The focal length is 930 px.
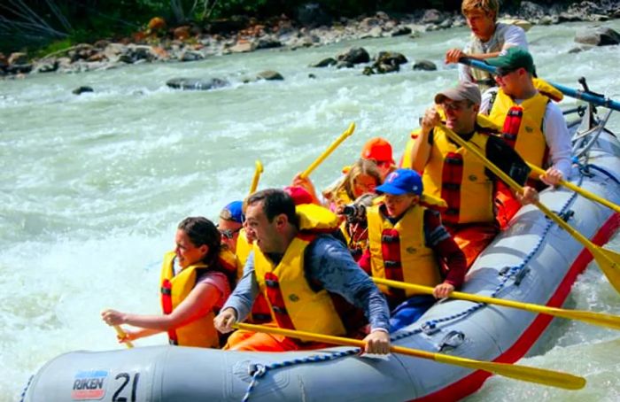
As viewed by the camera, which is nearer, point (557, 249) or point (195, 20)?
point (557, 249)

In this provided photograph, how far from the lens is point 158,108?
12172 mm

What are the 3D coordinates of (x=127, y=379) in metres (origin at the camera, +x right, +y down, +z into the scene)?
(-0.60, 0.59, 3.07)

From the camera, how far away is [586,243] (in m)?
4.25

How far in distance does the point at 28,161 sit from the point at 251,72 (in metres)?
5.51

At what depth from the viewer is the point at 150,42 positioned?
62.6 feet

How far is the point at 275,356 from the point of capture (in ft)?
10.8

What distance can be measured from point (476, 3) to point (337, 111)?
5683 mm

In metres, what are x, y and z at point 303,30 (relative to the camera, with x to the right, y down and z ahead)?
(-0.14, -3.54, 19.23)

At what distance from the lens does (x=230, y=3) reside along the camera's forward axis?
21344 mm

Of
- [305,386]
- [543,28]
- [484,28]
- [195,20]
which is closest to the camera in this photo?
[305,386]

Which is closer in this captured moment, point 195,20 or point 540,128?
point 540,128

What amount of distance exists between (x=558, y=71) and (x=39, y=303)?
26.7ft

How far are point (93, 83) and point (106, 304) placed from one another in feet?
31.8

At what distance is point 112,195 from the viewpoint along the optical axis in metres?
8.24

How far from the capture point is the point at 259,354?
3301 mm

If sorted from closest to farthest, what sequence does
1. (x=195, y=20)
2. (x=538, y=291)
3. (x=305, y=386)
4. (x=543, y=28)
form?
(x=305, y=386) < (x=538, y=291) < (x=543, y=28) < (x=195, y=20)

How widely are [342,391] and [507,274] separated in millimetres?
1161

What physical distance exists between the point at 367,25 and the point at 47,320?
47.9ft

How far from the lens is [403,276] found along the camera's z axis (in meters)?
3.88

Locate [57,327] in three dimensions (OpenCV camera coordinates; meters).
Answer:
(-1.45, 0.72, 5.31)

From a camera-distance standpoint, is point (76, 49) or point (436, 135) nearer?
point (436, 135)

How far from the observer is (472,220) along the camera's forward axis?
4.43 metres
